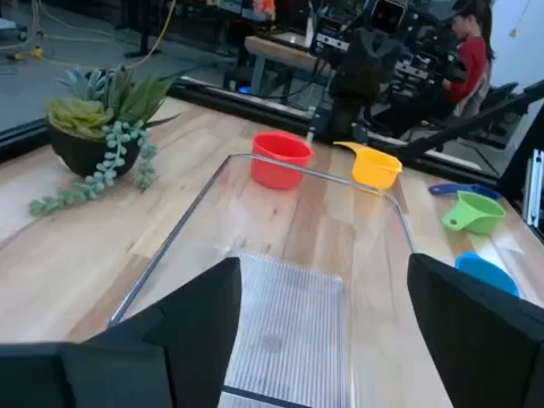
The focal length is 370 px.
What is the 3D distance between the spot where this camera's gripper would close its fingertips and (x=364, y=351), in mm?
219

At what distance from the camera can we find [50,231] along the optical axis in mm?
335

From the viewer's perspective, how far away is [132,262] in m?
0.325

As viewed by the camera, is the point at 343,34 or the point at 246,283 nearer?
the point at 246,283

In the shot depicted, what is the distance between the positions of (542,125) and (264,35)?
155.4 cm

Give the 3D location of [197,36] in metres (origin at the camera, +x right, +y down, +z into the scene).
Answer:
(-0.745, -1.687, 3.753)

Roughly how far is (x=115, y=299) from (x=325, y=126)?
532mm

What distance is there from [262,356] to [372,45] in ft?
1.438

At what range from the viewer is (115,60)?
3402 millimetres

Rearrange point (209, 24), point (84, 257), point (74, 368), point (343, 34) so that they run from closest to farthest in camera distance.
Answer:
point (74, 368) → point (84, 257) → point (343, 34) → point (209, 24)

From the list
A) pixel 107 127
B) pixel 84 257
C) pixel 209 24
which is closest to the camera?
pixel 84 257

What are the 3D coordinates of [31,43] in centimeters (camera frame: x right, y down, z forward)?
(-212.6, -141.8, 334.3)

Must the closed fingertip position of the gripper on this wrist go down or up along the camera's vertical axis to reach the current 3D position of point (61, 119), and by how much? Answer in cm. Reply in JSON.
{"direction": "up", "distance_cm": 10.6}

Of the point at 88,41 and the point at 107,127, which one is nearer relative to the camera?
the point at 107,127

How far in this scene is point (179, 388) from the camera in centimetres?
6.3

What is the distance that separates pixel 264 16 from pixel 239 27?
464 millimetres

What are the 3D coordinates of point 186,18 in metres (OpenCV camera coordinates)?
(-0.843, -1.835, 3.684)

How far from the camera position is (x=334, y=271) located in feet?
1.241

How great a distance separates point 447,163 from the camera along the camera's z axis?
0.739m

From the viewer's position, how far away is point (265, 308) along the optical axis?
312mm

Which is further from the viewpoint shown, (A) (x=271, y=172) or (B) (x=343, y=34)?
(B) (x=343, y=34)

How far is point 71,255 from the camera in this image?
1.038ft

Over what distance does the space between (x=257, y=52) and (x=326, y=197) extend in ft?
4.995

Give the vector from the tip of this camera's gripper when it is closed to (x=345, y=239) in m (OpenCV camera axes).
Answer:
(0.072, 0.022, 0.327)

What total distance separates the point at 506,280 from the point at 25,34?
427.0cm

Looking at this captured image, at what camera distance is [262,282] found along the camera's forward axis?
0.339m

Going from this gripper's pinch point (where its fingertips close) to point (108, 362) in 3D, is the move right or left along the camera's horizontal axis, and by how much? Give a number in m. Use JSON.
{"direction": "left", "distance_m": 0.035}
